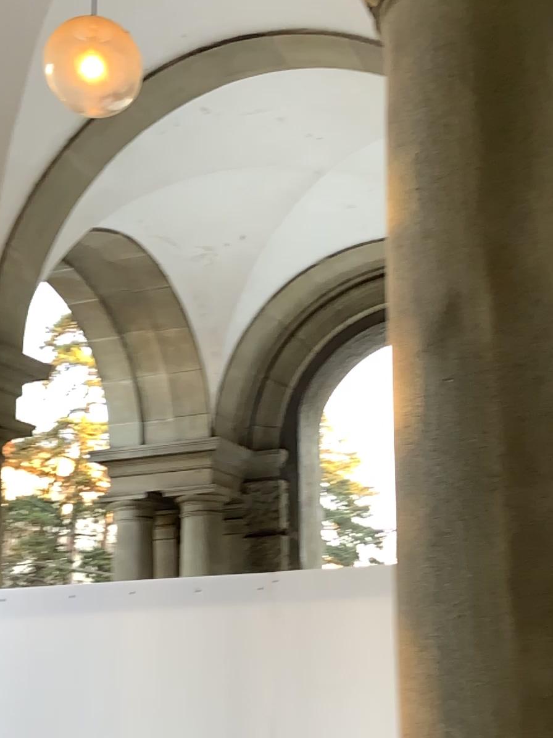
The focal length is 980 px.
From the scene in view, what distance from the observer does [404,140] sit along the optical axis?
5.78 ft

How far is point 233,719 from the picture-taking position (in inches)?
179

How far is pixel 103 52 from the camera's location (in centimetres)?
416

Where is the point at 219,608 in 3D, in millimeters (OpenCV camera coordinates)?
(-276, 1155, 4701)

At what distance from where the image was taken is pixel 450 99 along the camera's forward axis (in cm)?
170

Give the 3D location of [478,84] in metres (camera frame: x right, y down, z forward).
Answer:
(0.34, -0.48, 1.69)

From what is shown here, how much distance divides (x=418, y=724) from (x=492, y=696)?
147 millimetres

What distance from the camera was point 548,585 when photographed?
1434 millimetres

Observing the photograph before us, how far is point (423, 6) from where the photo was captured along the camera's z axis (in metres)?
1.80

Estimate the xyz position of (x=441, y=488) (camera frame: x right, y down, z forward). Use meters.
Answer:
(0.26, 0.19, 1.54)

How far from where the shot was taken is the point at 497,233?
1.60 metres

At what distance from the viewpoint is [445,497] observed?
1.53 meters

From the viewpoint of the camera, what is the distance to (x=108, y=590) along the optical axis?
16.3 ft

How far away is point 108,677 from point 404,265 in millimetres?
3731
